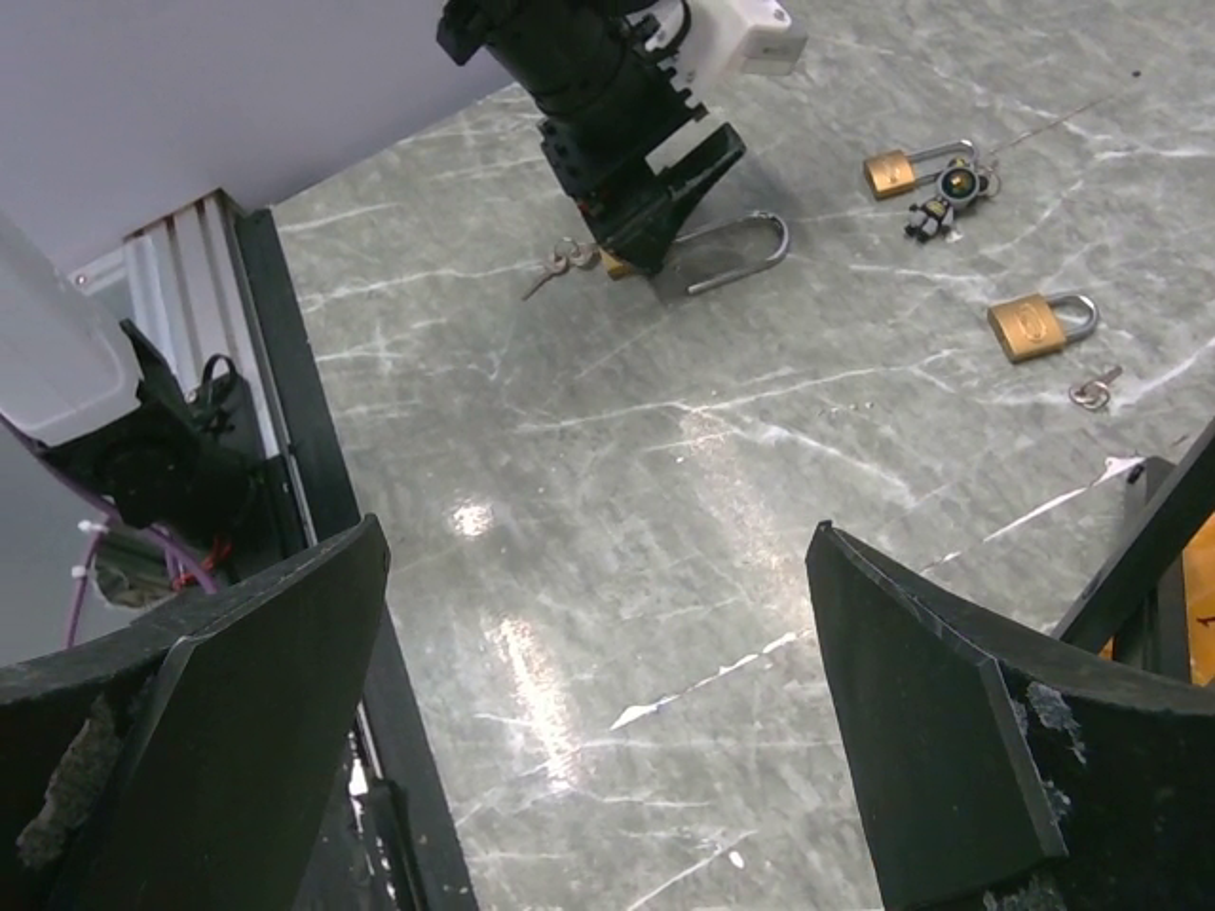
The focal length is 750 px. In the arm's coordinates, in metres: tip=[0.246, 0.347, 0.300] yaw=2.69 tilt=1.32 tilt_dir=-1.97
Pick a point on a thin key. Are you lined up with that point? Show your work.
Thin key: pixel (559, 264)
Going straight down, the gripper lands at: (727, 709)
Offset right in the picture: about -0.104 m
Offset up in the picture: about 0.308 m
Picture right, in the arm's axes = (cos(yaw), sin(yaw)) = (cos(2.69), sin(2.69)) = (-0.900, 0.436)
Picture up, in the arm's axes = (-sin(yaw), cos(yaw)) = (-0.436, -0.900)
Move = offset right * picture right + offset up * picture up = -0.104 * (-0.900, 0.436) + 0.308 * (-0.436, -0.900) = (-0.041, -0.323) m
New position = tip + move = (0.246, 0.347) + (-0.041, -0.323) = (0.205, 0.024) m
Length of the move = sqrt((-0.041)^2 + (-0.323)^2) = 0.326 m
Lined up (within 0.02 m)? 0.326 >= 0.02, so no
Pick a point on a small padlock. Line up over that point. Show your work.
Small padlock: pixel (1028, 327)
Going straight down, the gripper lands at: (727, 709)
Offset right in the picture: about 0.191 m
Offset up in the picture: about 0.209 m
Picture right, in the arm's axes = (cos(yaw), sin(yaw)) = (cos(2.69), sin(2.69)) = (-0.900, 0.436)
Picture up, in the arm's axes = (-sin(yaw), cos(yaw)) = (-0.436, -0.900)
Move = offset right * picture right + offset up * picture up = 0.191 * (-0.900, 0.436) + 0.209 * (-0.436, -0.900) = (-0.263, -0.105) m
New position = tip + move = (0.246, 0.347) + (-0.263, -0.105) = (-0.017, 0.242) m
Length of the move = sqrt((-0.263)^2 + (-0.105)^2) = 0.283 m
Lined up before moving (within 0.02 m)? 0.283 >= 0.02, so no
